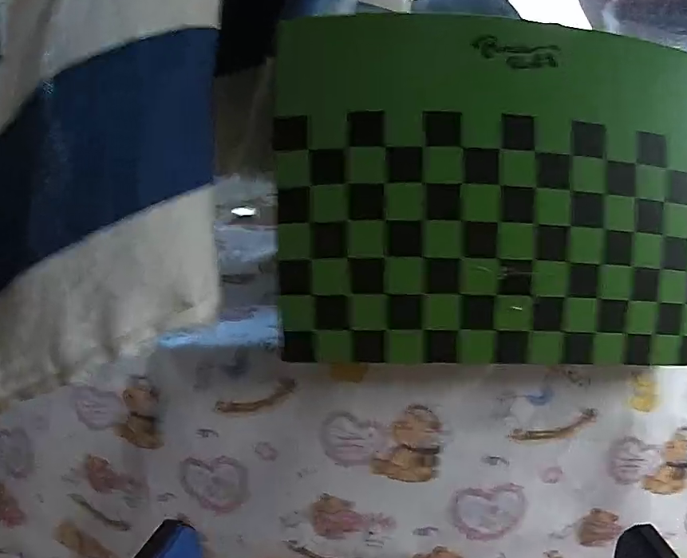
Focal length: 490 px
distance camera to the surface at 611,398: 0.186 m
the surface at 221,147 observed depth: 0.238 m
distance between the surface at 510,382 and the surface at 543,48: 0.135 m
